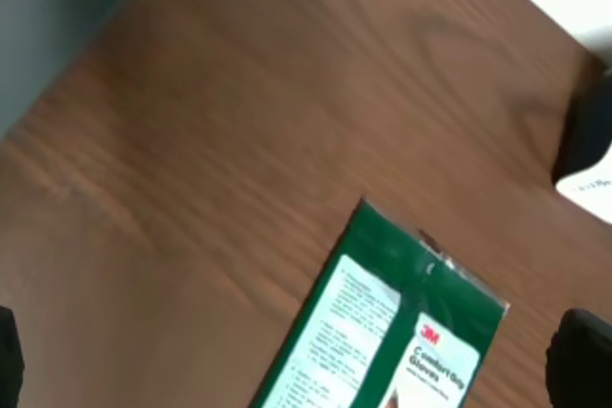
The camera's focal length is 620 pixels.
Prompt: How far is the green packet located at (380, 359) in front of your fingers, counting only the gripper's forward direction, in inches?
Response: roughly 8.9 inches

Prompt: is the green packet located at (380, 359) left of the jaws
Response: no

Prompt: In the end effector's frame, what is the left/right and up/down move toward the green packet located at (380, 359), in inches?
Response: 2.4 inches right / 9.7 inches down

